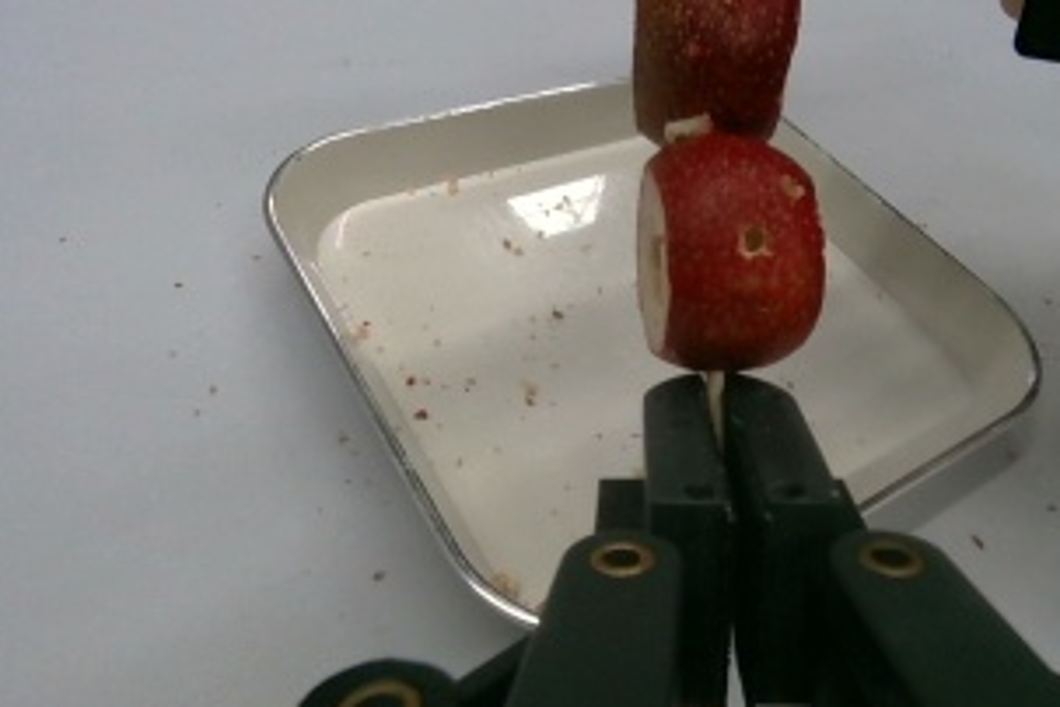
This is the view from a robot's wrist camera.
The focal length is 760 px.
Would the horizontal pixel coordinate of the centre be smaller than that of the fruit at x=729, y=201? yes
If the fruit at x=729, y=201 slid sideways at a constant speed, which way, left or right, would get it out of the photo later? left
